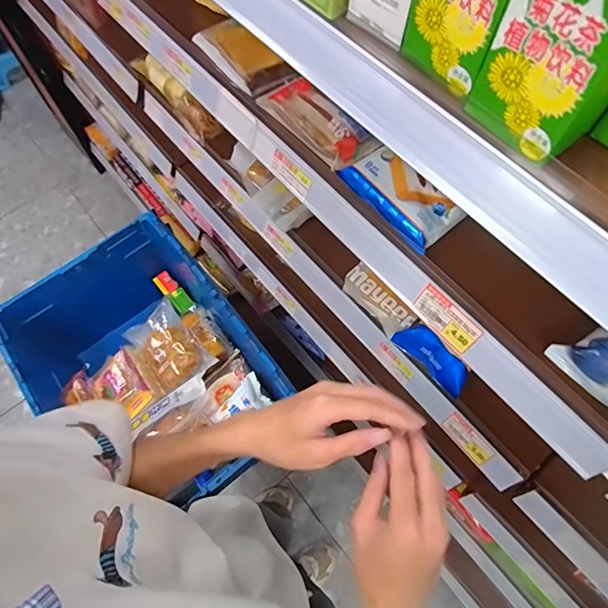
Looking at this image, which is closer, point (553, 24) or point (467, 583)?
point (553, 24)

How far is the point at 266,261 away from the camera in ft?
3.009

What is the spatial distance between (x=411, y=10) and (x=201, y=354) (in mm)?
726

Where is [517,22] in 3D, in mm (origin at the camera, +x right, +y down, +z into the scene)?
(115, -151, 236)

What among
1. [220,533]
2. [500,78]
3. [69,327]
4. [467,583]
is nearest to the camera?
[500,78]

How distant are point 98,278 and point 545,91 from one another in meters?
1.006

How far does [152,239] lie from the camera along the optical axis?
105.5 cm

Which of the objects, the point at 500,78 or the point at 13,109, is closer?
the point at 500,78

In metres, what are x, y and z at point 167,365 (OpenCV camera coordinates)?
(-0.274, 0.123, 0.882)

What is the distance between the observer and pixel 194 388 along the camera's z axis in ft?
2.858

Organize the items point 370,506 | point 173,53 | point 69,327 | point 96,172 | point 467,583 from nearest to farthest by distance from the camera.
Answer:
point 370,506
point 173,53
point 69,327
point 467,583
point 96,172

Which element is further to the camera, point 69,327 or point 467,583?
point 467,583

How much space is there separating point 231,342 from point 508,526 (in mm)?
644

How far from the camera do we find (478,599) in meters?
1.214

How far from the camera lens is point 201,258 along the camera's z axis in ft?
4.890

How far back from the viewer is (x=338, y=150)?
1.534ft

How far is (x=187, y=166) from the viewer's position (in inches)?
39.44

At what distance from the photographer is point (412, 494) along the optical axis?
339 millimetres

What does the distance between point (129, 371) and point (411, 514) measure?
69.2cm

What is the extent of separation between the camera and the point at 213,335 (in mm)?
973

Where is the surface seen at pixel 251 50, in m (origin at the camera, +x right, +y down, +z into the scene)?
(-0.064, -0.312, 0.541)

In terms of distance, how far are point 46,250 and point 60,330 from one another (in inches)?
36.52

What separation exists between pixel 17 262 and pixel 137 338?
1139 mm
